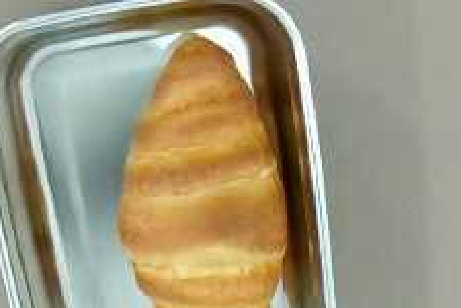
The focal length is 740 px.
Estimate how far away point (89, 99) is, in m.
0.322
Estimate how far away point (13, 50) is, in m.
0.303
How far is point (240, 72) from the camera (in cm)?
31.2
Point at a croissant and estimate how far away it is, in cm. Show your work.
Position in the image: (203, 216)
Endpoints: (121, 205), (283, 205)
Size in pixels = 283 - 121 = 162 px
Physical size: about 6.5 cm
Depth = focal length * physical size / size in pixels = 740 * 6.5 / 162 = 29.7 cm
